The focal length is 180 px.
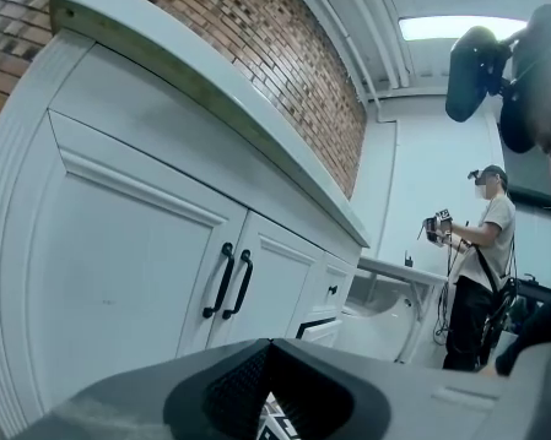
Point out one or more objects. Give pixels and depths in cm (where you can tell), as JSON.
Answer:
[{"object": "cabinet", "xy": [113, 283], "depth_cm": 16.0}, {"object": "person", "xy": [480, 271]}]

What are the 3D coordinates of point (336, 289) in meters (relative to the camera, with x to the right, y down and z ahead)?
(0.223, 0.247, 0.621)

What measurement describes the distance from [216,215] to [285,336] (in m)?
0.37

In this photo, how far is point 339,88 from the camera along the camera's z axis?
1433mm

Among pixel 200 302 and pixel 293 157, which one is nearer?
pixel 200 302

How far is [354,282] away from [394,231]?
57.0 centimetres

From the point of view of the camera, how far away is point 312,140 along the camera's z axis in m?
1.20

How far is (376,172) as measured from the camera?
1.74 m

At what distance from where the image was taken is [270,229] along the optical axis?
337mm

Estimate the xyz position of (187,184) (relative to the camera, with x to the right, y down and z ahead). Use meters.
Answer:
(-0.110, -0.047, 0.218)

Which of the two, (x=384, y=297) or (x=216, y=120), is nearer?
(x=216, y=120)

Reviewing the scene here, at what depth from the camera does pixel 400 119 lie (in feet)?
5.73

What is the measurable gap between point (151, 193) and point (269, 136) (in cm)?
17.3

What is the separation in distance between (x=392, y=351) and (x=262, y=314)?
0.97 m

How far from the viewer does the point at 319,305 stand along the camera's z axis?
549mm

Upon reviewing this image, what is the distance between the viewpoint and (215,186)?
9.74 inches

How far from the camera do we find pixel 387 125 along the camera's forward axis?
5.955 feet
